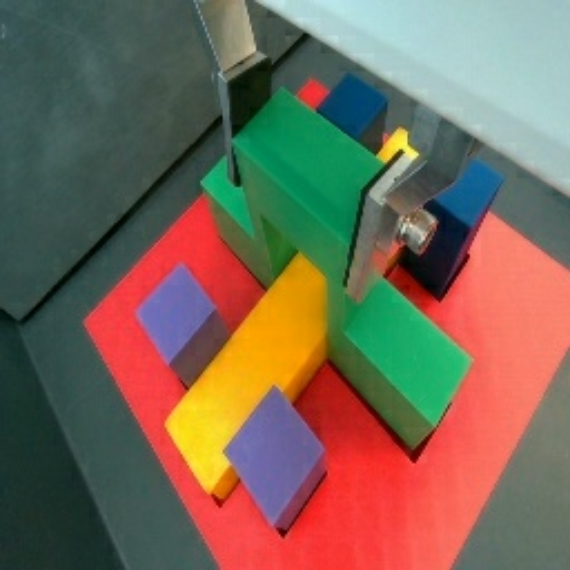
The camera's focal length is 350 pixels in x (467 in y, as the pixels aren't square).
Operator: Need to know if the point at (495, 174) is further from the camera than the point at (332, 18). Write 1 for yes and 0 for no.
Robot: 1
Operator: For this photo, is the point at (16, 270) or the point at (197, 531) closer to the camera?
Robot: the point at (197, 531)
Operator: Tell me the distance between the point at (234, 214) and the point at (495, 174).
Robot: about 14.1 centimeters
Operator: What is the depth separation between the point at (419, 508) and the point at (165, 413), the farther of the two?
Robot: about 3.4 centimeters
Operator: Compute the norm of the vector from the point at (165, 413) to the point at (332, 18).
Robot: about 18.4 centimeters
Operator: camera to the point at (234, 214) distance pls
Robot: about 21.1 centimeters
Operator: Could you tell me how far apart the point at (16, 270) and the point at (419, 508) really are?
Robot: about 33.6 centimeters
